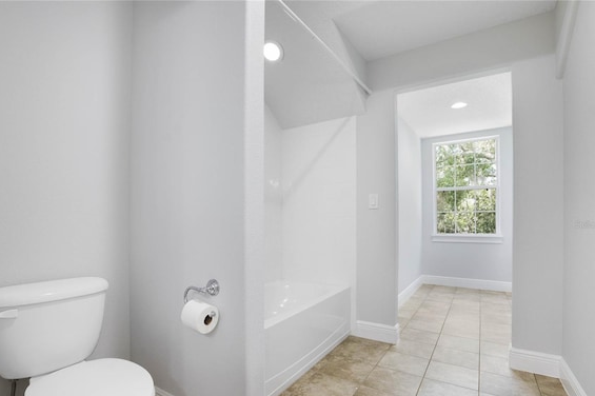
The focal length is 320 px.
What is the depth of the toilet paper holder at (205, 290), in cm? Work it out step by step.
Edges: (183, 294), (220, 286)
Actual size ≈ 16.6 cm
Size in the image = √((220 − 183)² + (294 − 286)²) = 38 px
Depth = focal length × actual size ÷ size in the image = 320 × 16.6 ÷ 38 = 139.8 cm
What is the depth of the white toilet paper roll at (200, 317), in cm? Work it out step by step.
Edges: (182, 309), (217, 323)
Actual size ≈ 16.5 cm
Size in the image = √((217 − 182)² + (323 − 309)²) = 38 px
Depth = focal length × actual size ÷ size in the image = 320 × 16.5 ÷ 38 = 138.9 cm
